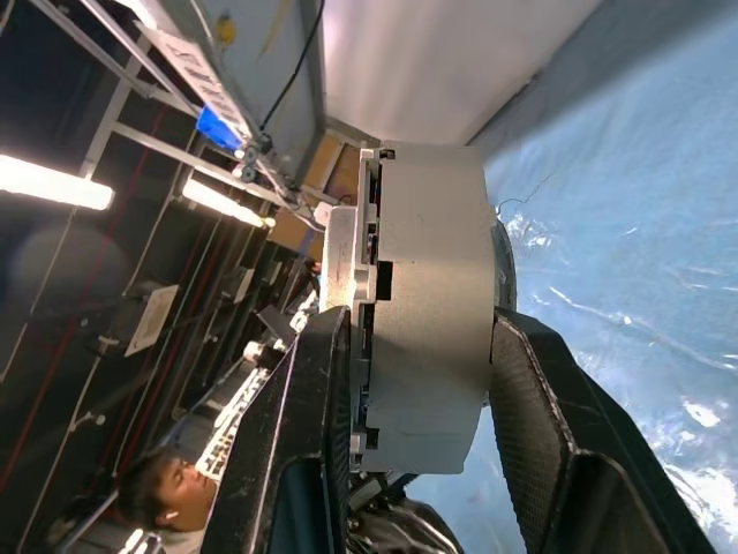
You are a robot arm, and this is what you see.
Is the point at (447, 219) set back farther from the camera than the point at (630, 455)? -> yes
What depth would a depth sensor at the camera report for the point at (434, 240) (centimetres)? -> 9.6 cm, roughly.
Give me the depth of the lid near (343, 296). I need it in centimetres. -> Maybe 10.8 cm.
please estimate depth for the point at (389, 416)
I need it in centimetres. -> About 9.7 cm.
So how far away from us is the point at (295, 352) in this picture (centimetres)? -> Estimated at 7.7 cm.
The point at (558, 389) or the point at (645, 95): which one is nearer the camera? -> The closer one is the point at (558, 389).
